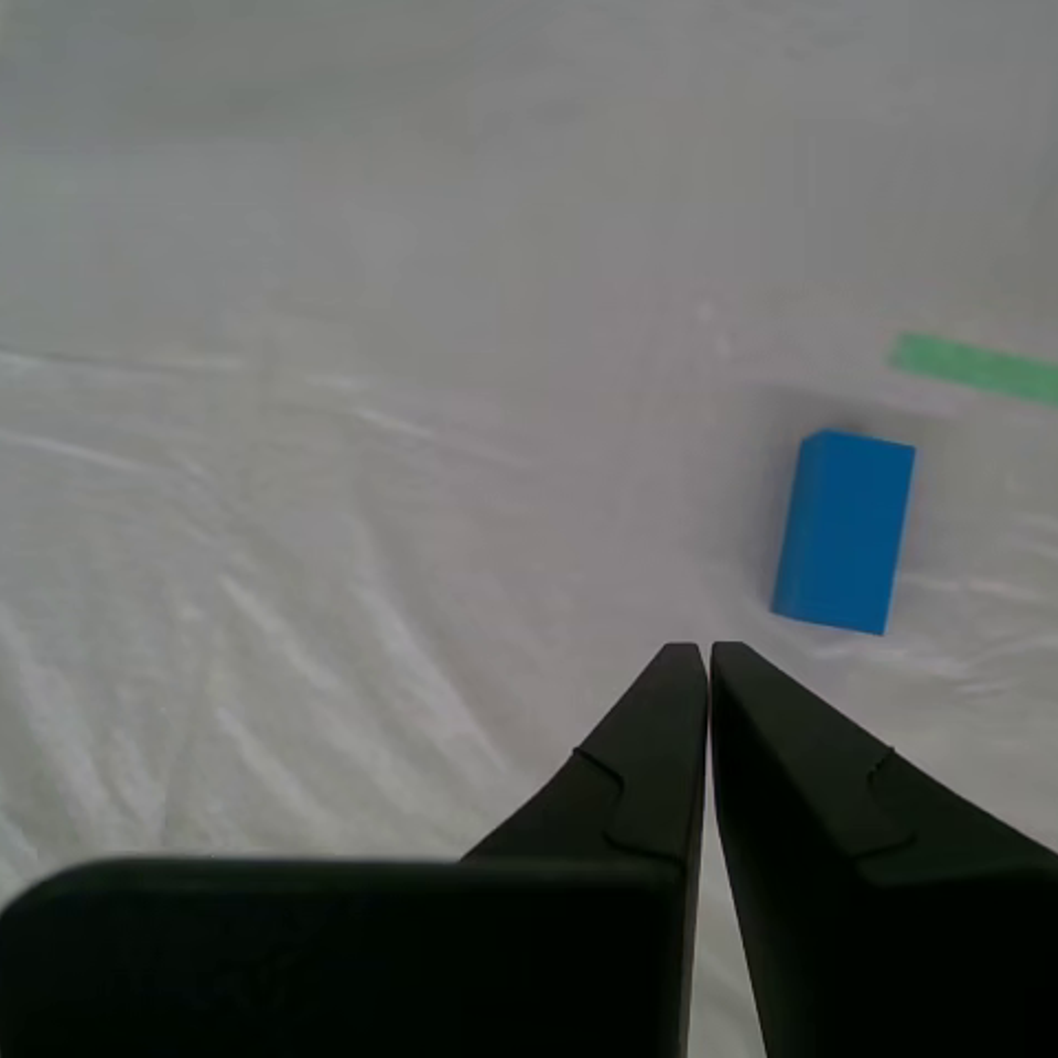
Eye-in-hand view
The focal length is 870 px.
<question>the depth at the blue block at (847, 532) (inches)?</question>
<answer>14.0 in.</answer>
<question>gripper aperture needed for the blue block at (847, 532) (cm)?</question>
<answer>4.8 cm.</answer>
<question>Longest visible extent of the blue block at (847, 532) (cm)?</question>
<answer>7.9 cm.</answer>
